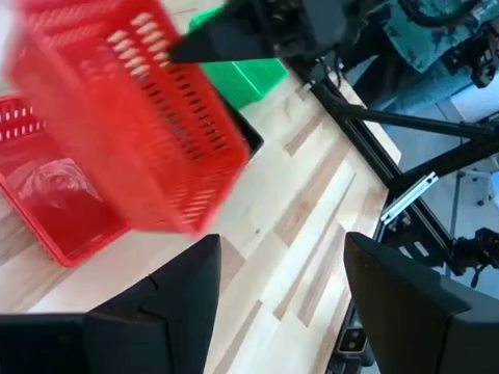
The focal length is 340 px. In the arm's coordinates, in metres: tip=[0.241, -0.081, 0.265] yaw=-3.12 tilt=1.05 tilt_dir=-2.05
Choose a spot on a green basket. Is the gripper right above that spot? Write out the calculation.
Green basket: pixel (244, 79)
Where the gripper would land: (63, 331)
Gap right in the image ~ 0.139 m
Gap up in the image ~ 0.348 m
Image right, in the arm's axes = (cos(yaw), sin(yaw)) = (cos(-3.12), sin(-3.12)) = (-1.000, -0.022)
Image up, in the arm's axes = (-sin(yaw), cos(yaw)) = (0.022, -1.000)
Move = gap right * image right + gap up * image up = 0.139 * (-1.000, -0.022) + 0.348 * (0.022, -1.000) = (-0.131, -0.351) m
Target = tip + move = (0.241, -0.081) + (-0.131, -0.351) = (0.110, -0.432) m
Distance to move = sqrt((-0.131)**2 + (-0.351)**2) = 0.375 m
Lined up (within 0.02 m)? 0.375 >= 0.02, so no
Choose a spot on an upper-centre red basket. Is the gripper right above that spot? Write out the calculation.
Upper-centre red basket: pixel (129, 105)
Where the gripper would land: (63, 331)
Gap right in the image ~ -0.023 m (measured parallel to the ground, though from here the point appears right of the landing spot)
Gap up in the image ~ 0.158 m
Image right, in the arm's axes = (cos(yaw), sin(yaw)) = (cos(-3.12), sin(-3.12)) = (-1.000, -0.022)
Image up, in the arm's axes = (-sin(yaw), cos(yaw)) = (0.022, -1.000)
Move = gap right * image right + gap up * image up = -0.023 * (-1.000, -0.022) + 0.158 * (0.022, -1.000) = (0.026, -0.157) m
Target = tip + move = (0.241, -0.081) + (0.026, -0.157) = (0.267, -0.238) m
Distance to move = sqrt(0.026**2 + (-0.157)**2) = 0.159 m
Lined up (within 0.02 m)? 0.159 >= 0.02, so no
